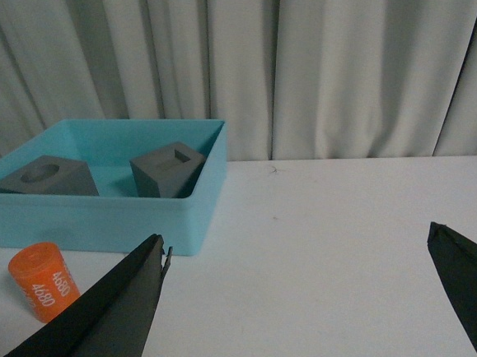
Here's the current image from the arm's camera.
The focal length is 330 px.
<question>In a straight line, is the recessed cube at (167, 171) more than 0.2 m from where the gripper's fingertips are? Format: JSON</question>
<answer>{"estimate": true}</answer>
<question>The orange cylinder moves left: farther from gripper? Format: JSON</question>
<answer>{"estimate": true}</answer>
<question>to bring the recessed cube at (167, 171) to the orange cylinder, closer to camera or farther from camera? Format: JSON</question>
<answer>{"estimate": "closer"}</answer>
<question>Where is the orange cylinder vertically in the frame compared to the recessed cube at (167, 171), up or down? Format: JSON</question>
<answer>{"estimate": "down"}</answer>
